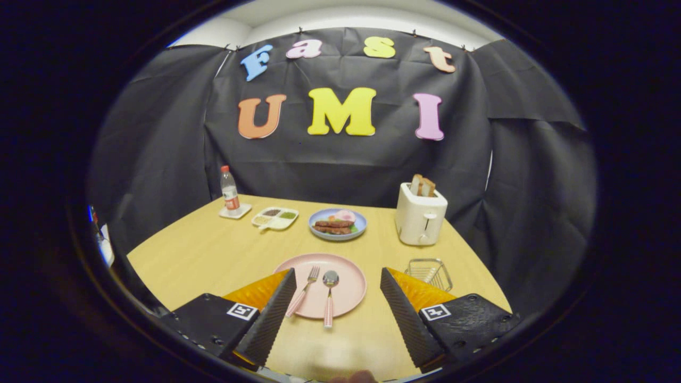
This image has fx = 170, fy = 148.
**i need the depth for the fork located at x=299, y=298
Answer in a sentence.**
Along the camera's viewing axis, the fork located at x=299, y=298 is 259mm out.

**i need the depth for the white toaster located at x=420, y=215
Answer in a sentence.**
Along the camera's viewing axis, the white toaster located at x=420, y=215 is 448mm out.

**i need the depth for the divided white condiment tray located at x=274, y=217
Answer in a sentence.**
Along the camera's viewing axis, the divided white condiment tray located at x=274, y=217 is 578mm out.

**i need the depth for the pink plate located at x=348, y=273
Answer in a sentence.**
Along the camera's viewing axis, the pink plate located at x=348, y=273 is 356mm out.

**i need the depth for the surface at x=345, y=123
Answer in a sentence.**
Along the camera's viewing axis, the surface at x=345, y=123 is 797mm out.

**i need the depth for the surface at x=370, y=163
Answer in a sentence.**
Along the camera's viewing axis, the surface at x=370, y=163 is 844mm out.

